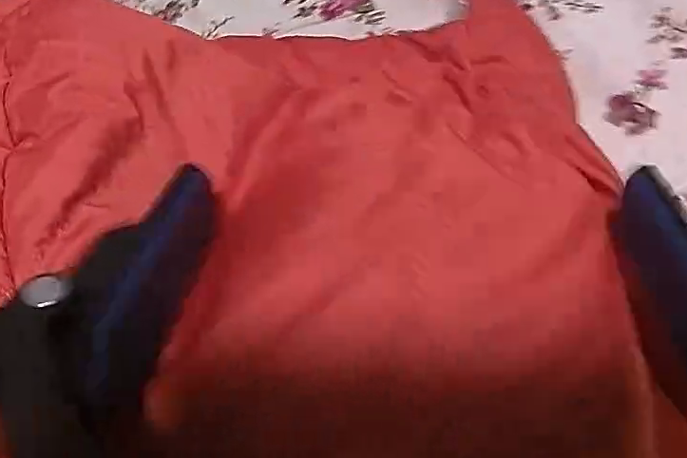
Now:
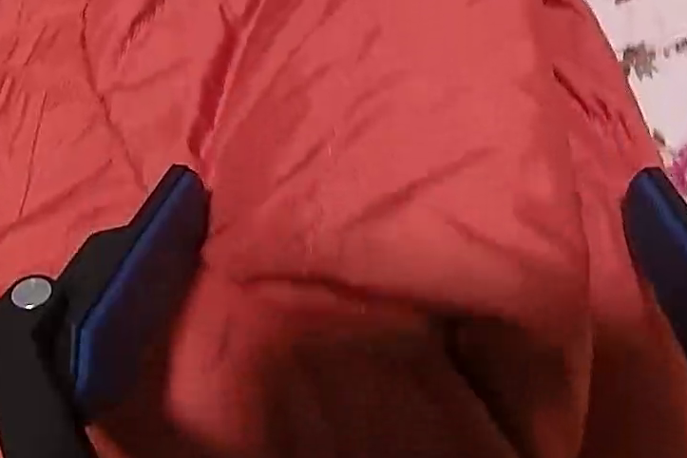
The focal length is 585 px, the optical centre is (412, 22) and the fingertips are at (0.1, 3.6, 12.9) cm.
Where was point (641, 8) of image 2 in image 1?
[659, 141]
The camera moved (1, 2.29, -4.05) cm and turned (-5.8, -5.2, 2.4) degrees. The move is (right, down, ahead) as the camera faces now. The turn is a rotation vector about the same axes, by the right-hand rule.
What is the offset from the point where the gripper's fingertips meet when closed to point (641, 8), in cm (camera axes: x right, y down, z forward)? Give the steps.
In image 1: (659, 141)
Lens distortion: large, but it has little effect on this depth
With the camera's turn undone = (659, 141) rotated by (5.8, 5.2, -2.4) degrees = (724, 72)
Shift in x = 724 − 641 = 83 px
Pixels from centre = 724 − 412 = 312 px
Depth = (focal length × move right − pixels from centre × move ahead) ÷ shift = (585 × 1 − 312 × (-4.05)) ÷ 83 = (585 − (-1263.6)) ÷ 83 = 1848.6 ÷ 83 = 22.3 cm
Right of the camera ≈ 9.2 cm
Down from the camera ≈ -0.6 cm
Offset = (right, down, depth) − fingertips = (9.2, -0.6, 22.3) − (0.1, 3.6, 12.9) = (9.1, -4.2, 9.4) cm
Between the fingers? no
